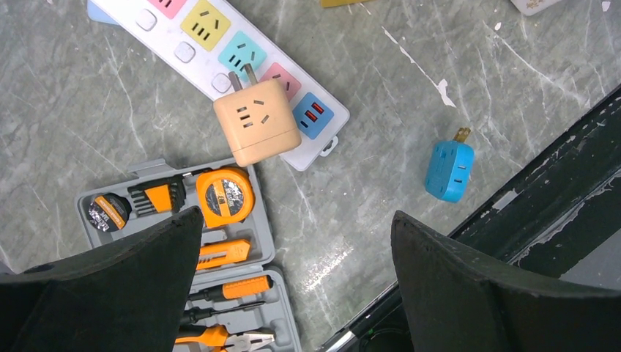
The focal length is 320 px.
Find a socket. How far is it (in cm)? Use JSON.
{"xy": [313, 114], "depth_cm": 30.9}
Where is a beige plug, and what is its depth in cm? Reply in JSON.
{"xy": [253, 110], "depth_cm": 24.7}
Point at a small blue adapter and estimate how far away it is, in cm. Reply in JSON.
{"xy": [451, 161], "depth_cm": 29.0}
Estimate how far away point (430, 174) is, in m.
0.333
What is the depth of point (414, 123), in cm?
34.1
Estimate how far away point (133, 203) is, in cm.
34.8
